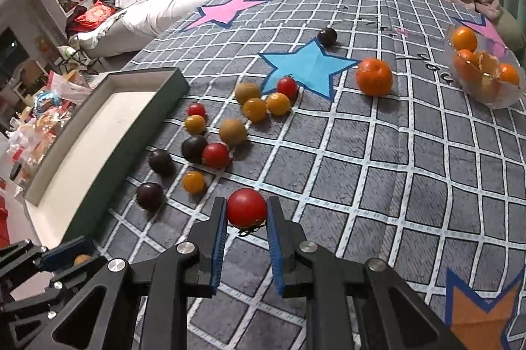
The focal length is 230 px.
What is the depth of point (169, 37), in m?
0.460
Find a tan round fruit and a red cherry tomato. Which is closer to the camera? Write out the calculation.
Tan round fruit: pixel (233, 132), depth ≈ 20.1 cm
Red cherry tomato: pixel (245, 205), depth ≈ 11.4 cm
Comparison: 11.4 < 20.1
Answer: red cherry tomato
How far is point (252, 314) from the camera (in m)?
0.125
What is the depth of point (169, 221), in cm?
18.8
